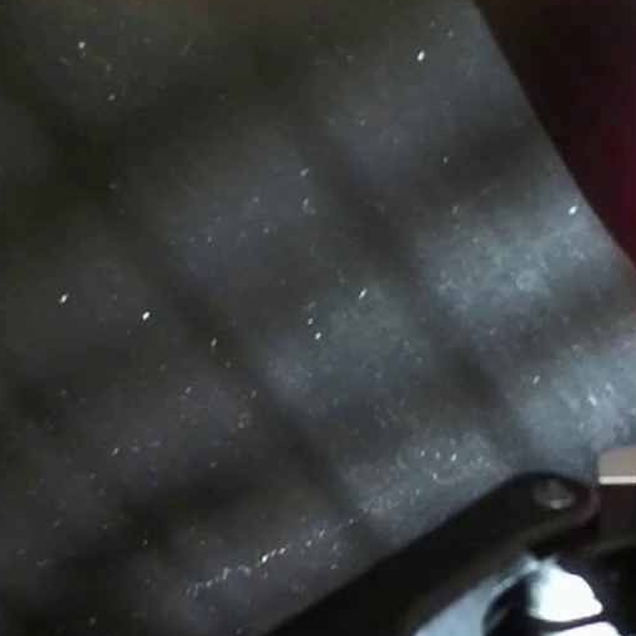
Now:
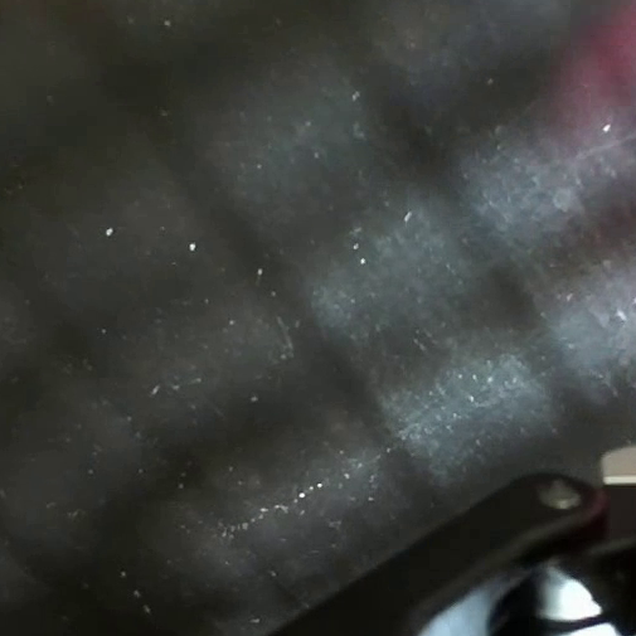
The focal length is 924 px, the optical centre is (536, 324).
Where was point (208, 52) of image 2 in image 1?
[153, 126]
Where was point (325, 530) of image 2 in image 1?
[289, 594]
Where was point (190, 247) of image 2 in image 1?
[144, 316]
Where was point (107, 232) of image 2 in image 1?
[62, 299]
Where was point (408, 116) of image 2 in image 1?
[360, 194]
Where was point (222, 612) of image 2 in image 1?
out of view
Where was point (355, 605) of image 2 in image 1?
on the gripper
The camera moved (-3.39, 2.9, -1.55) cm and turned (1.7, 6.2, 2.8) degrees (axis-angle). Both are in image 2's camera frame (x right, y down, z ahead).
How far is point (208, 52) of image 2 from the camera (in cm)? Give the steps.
In image 1: (153, 126)
Lens distortion: small
Corrected for the turn = (153, 126) rotated by (-1.7, -6.2, -2.8) degrees = (23, 167)
Shift in x = 23 - 208 = -185 px
Pixels from centre = 23 - 536 = -513 px
Depth = (focal length · move right - pixels from centre · move ahead) / shift = (924 · (-3.39) - (-513) · (-1.55)) / (-185) = (-3132.36 - 795.15) / (-185) = -3927.51 / (-185) = 21.2 cm
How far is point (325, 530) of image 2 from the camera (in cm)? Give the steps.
In image 1: (289, 594)
Lens distortion: small
Corrected for the turn = (289, 594) rotated by (-1.7, -6.2, -2.8) degrees = (190, 649)
Shift in x = 190 - 325 = -135 px
Pixels from centre = 190 - 536 = -346 px
Depth = (focal length · move right - pixels from centre · move ahead) / shift = (924 · (-3.39) - (-346) · (-1.55)) / (-135) = (-3132.36 - 536.3) / (-135) = -3668.66 / (-135) = 27.2 cm
